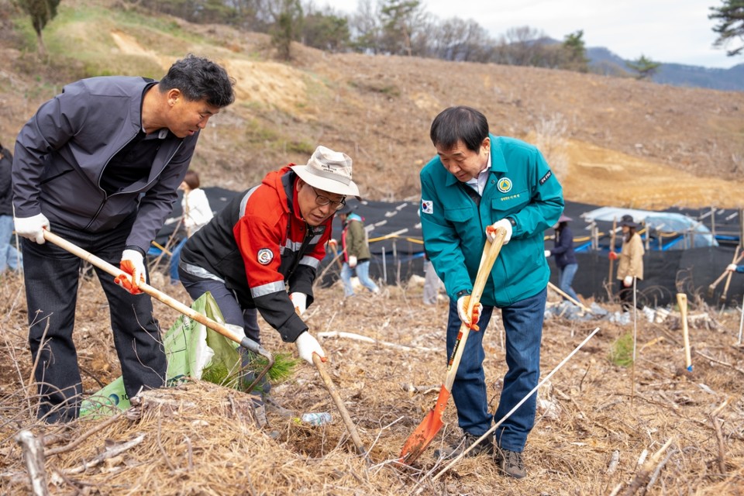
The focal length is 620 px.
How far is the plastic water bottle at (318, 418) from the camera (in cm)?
328.7
